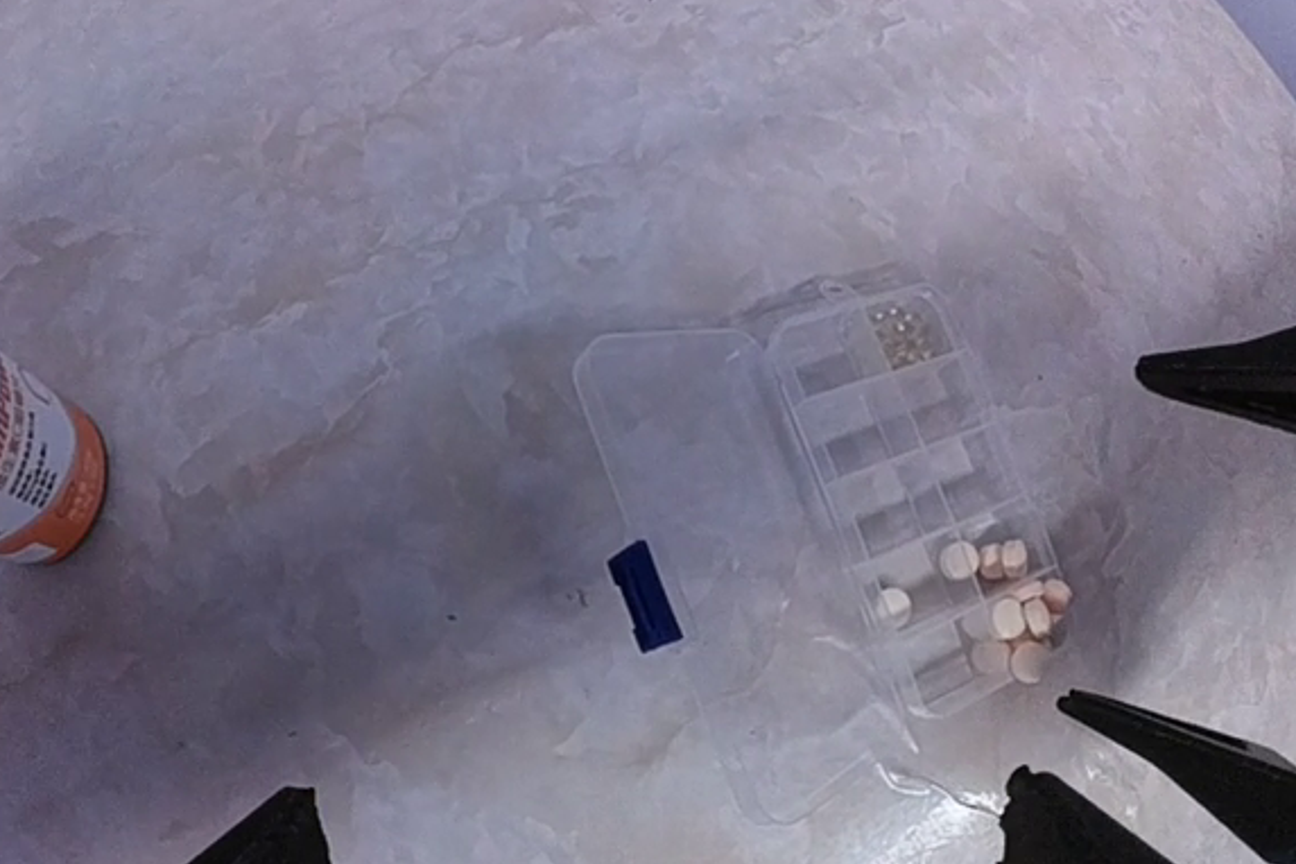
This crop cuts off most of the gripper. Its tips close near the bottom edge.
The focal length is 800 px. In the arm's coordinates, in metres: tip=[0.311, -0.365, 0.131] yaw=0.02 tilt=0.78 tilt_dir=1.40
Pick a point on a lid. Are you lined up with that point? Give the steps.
Lid: pixel (695, 491)
Where the gripper would land, going straight down: (582, 758)
Offset right in the image ≈ 0.033 m
Offset up in the image ≈ 0.077 m
Image right, in the arm's axes = (cos(yaw), sin(yaw)) = (cos(0.02), sin(0.02)) = (1.000, 0.020)
Image up, in the arm's axes = (-sin(yaw), cos(yaw)) = (-0.020, 1.000)
Move = offset right × image right + offset up × image up = 0.033 × (1.000, 0.020) + 0.077 × (-0.020, 1.000) = (0.031, 0.078) m
New position = tip + move = (0.311, -0.365) + (0.031, 0.078) = (0.342, -0.287) m
Distance to move = √(0.031² + 0.078²) = 0.084 m
Lined up (within 0.02 m)? 0.084 ≥ 0.02, so no
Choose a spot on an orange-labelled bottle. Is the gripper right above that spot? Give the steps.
Orange-labelled bottle: pixel (3, 464)
Where the gripper would land, going straight down: (582, 758)
Offset right in the image ≈ -0.149 m
Offset up in the image ≈ 0.062 m
Image right, in the arm's axes = (cos(yaw), sin(yaw)) = (cos(0.02), sin(0.02)) = (1.000, 0.020)
Image up, in the arm's axes = (-sin(yaw), cos(yaw)) = (-0.020, 1.000)
Move = offset right × image right + offset up × image up = -0.149 × (1.000, 0.020) + 0.062 × (-0.020, 1.000) = (-0.150, 0.059) m
New position = tip + move = (0.311, -0.365) + (-0.150, 0.059) = (0.161, -0.306) m
Distance to move = √((-0.150)² + 0.059²) = 0.161 m
Lined up (within 0.02 m)? 0.161 ≥ 0.02, so no
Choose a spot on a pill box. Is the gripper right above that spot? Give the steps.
Pill box: pixel (890, 476)
Where the gripper would land, going straight down: (582, 758)
Offset right in the image ≈ 0.097 m
Offset up in the image ≈ 0.083 m
Image right, in the arm's axes = (cos(yaw), sin(yaw)) = (cos(0.02), sin(0.02)) = (1.000, 0.020)
Image up, in the arm's axes = (-sin(yaw), cos(yaw)) = (-0.020, 1.000)
Move = offset right × image right + offset up × image up = 0.097 × (1.000, 0.020) + 0.083 × (-0.020, 1.000) = (0.095, 0.085) m
New position = tip + move = (0.311, -0.365) + (0.095, 0.085) = (0.406, -0.280) m
Distance to move = √(0.095² + 0.085²) = 0.127 m
Lined up (within 0.02 m)? 0.127 ≥ 0.02, so no
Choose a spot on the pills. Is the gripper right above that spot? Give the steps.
Pills: pixel (1012, 614)
Where the gripper would land, going straight down: (582, 758)
Offset right in the image ≈ 0.125 m
Offset up in the image ≈ 0.036 m
Image right, in the arm's axes = (cos(yaw), sin(yaw)) = (cos(0.02), sin(0.02)) = (1.000, 0.020)
Image up, in the arm's axes = (-sin(yaw), cos(yaw)) = (-0.020, 1.000)
Move = offset right × image right + offset up × image up = 0.125 × (1.000, 0.020) + 0.036 × (-0.020, 1.000) = (0.124, 0.038) m
New position = tip + move = (0.311, -0.365) + (0.124, 0.038) = (0.435, -0.327) m
Distance to move = √(0.124² + 0.038²) = 0.130 m
Lined up (within 0.02 m)? 0.130 ≥ 0.02, so no
